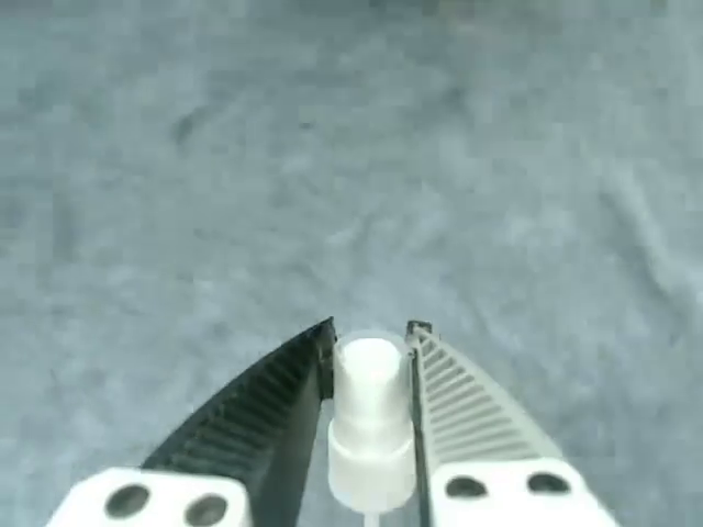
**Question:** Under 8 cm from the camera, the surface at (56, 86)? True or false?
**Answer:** False.

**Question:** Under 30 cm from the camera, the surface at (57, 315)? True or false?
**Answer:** True.

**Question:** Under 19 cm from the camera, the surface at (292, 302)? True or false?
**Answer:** True.

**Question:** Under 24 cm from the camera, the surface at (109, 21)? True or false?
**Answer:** True.

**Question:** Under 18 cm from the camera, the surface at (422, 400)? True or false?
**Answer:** True.

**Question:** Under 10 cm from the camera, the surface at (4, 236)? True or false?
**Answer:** False.

